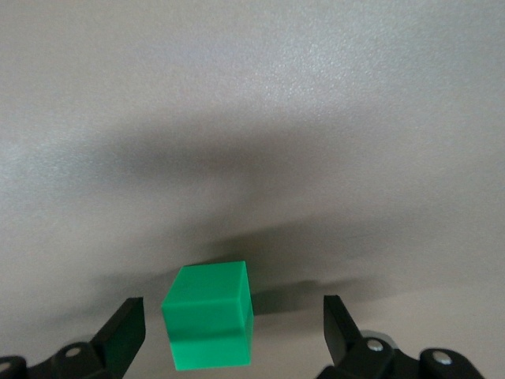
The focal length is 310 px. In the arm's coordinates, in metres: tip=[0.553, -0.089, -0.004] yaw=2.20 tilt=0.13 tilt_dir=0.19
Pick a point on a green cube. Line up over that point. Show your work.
Green cube: at (209, 324)
Spot straight below the gripper: (234, 301)
Offset right in the picture ≈ -0.008 m
Offset up in the picture ≈ 0.007 m, after correcting for the viewing angle (in raw pixels, the point is below the landing spot)
Picture right, in the arm's axes = (cos(yaw), sin(yaw)) = (cos(2.20), sin(2.20)) = (-0.589, 0.808)
Picture up, in the arm's axes = (-sin(yaw), cos(yaw)) = (-0.808, -0.589)
Move = offset right × picture right + offset up × picture up = -0.008 × (-0.589, 0.808) + 0.007 × (-0.808, -0.589) = (-0.001, -0.011) m
Goal = tip + move = (0.553, -0.089) + (-0.001, -0.011) = (0.552, -0.100) m
Distance to move = √((-0.001)² + (-0.011)²) = 0.011 m
Already lined up (within 0.02 m)? 0.011 < 0.02, so yes
